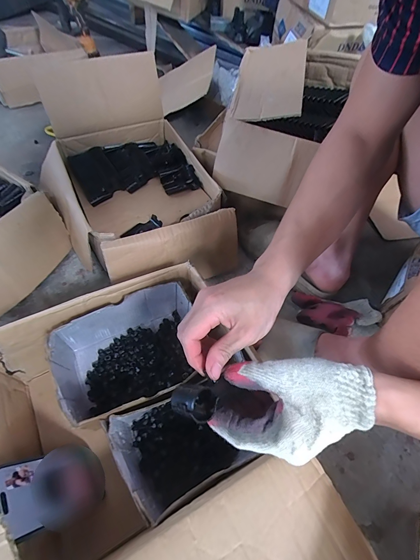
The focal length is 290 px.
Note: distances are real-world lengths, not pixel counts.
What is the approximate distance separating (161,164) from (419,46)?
1.708 feet

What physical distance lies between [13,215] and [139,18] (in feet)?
3.631

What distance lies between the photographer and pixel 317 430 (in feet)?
0.785

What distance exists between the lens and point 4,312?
0.535 m

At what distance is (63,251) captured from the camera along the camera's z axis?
620 millimetres

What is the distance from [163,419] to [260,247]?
0.379 m

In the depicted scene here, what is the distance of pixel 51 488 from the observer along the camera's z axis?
12.64 inches

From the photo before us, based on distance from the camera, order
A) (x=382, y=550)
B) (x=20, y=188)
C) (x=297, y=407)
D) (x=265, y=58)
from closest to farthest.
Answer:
(x=297, y=407) → (x=382, y=550) → (x=20, y=188) → (x=265, y=58)

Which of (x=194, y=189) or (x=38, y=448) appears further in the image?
(x=194, y=189)

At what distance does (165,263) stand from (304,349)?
28.4 cm

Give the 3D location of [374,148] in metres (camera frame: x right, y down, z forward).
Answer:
(0.196, -0.156, 0.339)

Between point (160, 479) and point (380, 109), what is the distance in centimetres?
52.6

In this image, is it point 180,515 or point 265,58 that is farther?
point 265,58

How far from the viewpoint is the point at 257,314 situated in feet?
0.956

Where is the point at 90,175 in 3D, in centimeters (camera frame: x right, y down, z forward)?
(-26.4, -23.1, 62.8)

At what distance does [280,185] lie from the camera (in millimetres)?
598

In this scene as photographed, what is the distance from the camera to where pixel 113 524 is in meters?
0.359

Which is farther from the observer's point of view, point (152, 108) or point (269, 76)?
point (152, 108)

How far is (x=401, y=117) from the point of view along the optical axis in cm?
32.1

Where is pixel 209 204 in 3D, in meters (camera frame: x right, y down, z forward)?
(0.000, -0.150, 0.563)

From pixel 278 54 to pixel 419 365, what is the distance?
2.365 ft

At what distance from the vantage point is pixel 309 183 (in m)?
0.359

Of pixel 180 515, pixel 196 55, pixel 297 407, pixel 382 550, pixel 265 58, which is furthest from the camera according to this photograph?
pixel 196 55
